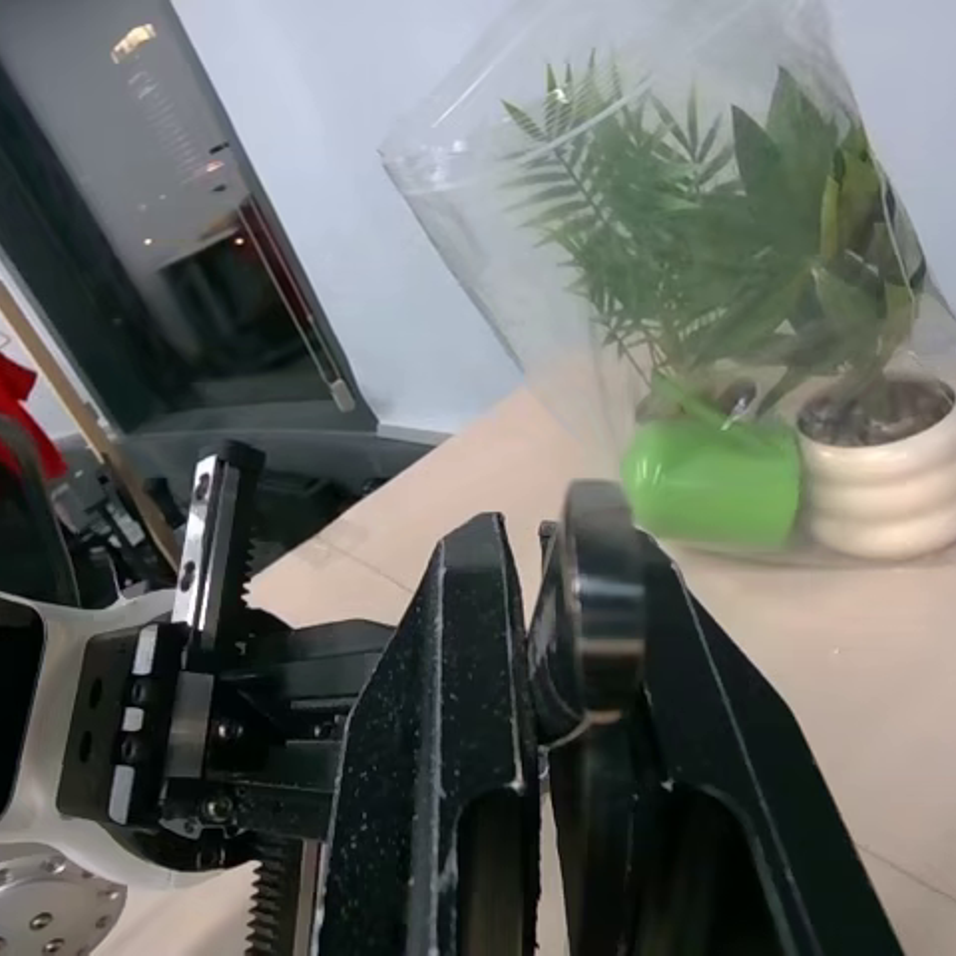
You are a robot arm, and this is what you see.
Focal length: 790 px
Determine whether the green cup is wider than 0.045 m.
Yep.

